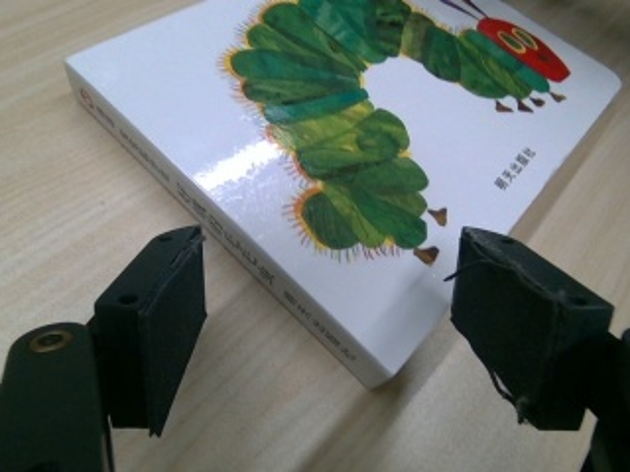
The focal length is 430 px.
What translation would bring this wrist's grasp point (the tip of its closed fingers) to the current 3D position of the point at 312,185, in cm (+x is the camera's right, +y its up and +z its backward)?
(-0.5, 2.2, -0.7)

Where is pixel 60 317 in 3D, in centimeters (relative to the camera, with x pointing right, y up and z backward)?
(-6.4, -2.0, -10.3)

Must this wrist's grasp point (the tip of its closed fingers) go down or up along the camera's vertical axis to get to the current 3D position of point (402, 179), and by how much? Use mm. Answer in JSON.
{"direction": "up", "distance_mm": 24}

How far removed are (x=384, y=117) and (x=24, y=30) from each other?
13.3 cm

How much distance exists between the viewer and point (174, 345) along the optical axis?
0.242ft

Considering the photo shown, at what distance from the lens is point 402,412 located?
4.30 inches

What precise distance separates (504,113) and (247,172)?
9.7cm

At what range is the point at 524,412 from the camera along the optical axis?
73 millimetres

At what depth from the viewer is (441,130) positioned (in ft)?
0.469

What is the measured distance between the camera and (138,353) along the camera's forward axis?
6.3 centimetres

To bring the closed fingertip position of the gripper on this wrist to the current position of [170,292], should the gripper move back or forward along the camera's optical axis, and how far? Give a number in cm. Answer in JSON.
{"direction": "back", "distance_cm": 4.2}

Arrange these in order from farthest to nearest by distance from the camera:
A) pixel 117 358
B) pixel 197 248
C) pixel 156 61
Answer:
pixel 156 61, pixel 197 248, pixel 117 358

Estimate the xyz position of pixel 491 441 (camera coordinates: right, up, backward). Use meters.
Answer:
(0.045, -0.052, -0.110)

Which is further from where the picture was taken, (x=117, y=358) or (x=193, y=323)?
(x=193, y=323)

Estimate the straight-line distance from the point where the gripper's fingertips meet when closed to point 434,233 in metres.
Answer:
0.032

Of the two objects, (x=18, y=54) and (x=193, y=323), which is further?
(x=18, y=54)

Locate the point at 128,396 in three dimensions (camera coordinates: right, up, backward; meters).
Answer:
(-0.029, -0.025, -0.065)

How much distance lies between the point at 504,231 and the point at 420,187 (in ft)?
0.091

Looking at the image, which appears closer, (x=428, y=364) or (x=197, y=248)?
(x=197, y=248)

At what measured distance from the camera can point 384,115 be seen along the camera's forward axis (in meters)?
0.141

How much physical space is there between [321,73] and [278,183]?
0.163ft

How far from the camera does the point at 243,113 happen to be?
12.9 centimetres

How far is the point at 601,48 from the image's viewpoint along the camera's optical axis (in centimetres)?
22.0

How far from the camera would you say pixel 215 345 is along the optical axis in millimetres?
108

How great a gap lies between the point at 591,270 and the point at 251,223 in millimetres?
115

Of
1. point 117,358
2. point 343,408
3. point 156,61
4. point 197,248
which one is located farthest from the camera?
point 156,61

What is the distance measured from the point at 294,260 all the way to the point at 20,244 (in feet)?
0.242
